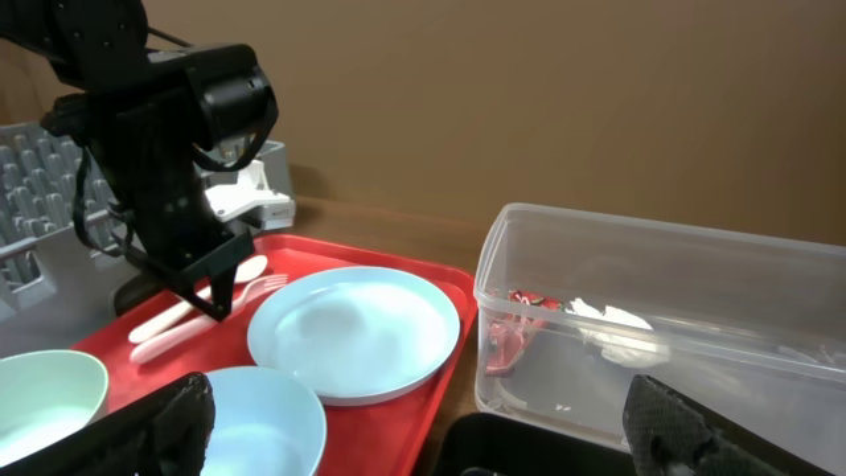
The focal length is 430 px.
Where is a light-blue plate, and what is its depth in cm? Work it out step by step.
Location: (357, 329)
Opposite edges: (247, 336), (458, 336)
Size in the image = 458 - 247 = 211 px
Real size ≈ 18.1 cm
Depth = focal length · real size / size in the image = 430 · 18.1 / 211 = 36.9 cm
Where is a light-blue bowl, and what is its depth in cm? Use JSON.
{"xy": [269, 434], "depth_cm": 28.4}
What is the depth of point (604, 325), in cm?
25.3
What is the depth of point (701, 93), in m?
0.485
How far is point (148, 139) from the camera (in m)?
0.268
